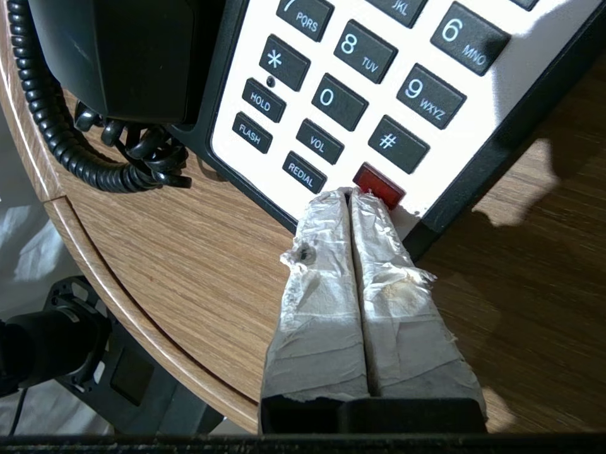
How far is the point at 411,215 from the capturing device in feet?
0.366

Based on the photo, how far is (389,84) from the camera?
3.86 inches

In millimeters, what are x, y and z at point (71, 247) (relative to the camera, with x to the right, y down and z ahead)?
(-141, 13, 250)

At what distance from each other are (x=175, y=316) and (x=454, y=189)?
7.07 inches

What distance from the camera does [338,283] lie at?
0.087 meters

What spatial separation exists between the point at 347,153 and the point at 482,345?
86 millimetres

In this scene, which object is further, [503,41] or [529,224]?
[529,224]

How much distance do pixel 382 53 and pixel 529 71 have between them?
3.2 centimetres

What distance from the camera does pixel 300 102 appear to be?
0.366ft

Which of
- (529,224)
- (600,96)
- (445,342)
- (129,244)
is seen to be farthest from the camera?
(129,244)

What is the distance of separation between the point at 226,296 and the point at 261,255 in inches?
1.46

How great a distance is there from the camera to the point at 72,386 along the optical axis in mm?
516

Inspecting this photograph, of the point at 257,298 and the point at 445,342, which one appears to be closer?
the point at 445,342

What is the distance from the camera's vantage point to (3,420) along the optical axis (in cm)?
68.1

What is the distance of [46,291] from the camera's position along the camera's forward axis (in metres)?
0.626

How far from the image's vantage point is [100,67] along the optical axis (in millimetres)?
108

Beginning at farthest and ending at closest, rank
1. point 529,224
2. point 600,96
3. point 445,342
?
point 529,224, point 600,96, point 445,342

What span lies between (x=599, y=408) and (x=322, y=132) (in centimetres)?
12.5

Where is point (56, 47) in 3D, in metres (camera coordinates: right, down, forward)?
(-0.068, -0.050, 0.113)

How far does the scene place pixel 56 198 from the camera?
24.4 centimetres

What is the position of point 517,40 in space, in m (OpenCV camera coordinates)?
(0.044, -0.038, 0.081)

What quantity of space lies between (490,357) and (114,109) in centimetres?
14.7

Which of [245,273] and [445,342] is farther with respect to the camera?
[245,273]
